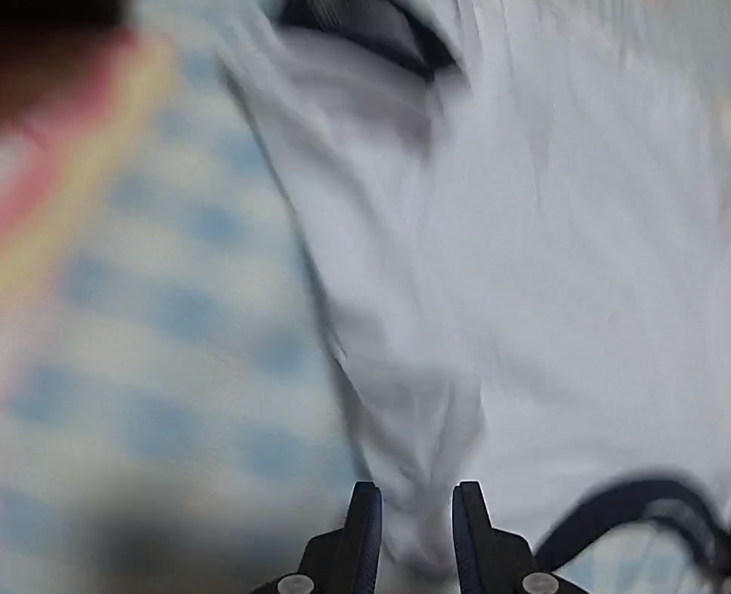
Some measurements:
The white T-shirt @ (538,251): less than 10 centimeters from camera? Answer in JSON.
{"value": false}
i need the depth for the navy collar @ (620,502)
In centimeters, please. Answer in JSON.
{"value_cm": 15.1}
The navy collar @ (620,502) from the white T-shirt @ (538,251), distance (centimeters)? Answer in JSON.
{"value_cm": 10.9}
